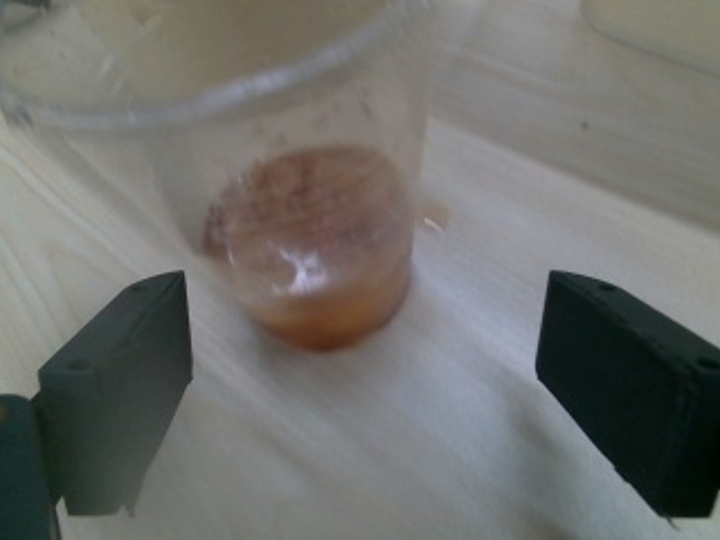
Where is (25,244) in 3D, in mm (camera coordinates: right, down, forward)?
(-128, -10, 176)

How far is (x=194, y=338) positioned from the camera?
0.15 metres

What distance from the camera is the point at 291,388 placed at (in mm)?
137

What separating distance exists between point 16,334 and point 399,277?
0.426 ft

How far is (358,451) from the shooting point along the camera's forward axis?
127 millimetres

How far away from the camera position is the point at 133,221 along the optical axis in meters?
0.17

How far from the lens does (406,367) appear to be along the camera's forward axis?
136 millimetres

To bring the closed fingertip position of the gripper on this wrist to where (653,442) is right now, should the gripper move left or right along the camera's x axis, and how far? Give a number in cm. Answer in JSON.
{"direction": "right", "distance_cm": 4.2}

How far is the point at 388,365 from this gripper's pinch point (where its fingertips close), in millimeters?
33

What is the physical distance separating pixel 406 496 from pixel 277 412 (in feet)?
0.13

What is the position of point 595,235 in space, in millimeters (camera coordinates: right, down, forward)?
(69, -10, 151)

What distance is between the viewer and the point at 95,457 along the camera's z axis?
2.51 inches

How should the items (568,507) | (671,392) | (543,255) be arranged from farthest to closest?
(543,255), (568,507), (671,392)

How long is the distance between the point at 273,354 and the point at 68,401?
8.3cm

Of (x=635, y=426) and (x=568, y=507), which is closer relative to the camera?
(x=635, y=426)

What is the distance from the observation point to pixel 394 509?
119 millimetres

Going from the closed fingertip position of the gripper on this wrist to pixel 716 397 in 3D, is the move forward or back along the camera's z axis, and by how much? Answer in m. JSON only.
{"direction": "back", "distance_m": 0.046}

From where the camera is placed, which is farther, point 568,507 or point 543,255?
point 543,255

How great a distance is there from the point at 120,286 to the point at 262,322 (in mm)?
54

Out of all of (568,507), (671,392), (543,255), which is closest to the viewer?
(671,392)

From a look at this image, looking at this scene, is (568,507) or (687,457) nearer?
(687,457)

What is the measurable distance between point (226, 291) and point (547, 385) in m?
0.10

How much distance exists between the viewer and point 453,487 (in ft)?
0.40

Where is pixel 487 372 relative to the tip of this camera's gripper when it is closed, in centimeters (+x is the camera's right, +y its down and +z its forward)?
(3.4, 2.1, 2.1)

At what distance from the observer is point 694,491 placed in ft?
0.23

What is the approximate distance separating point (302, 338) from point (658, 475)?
89mm

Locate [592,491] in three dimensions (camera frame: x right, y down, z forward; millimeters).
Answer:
(53, 51, 117)
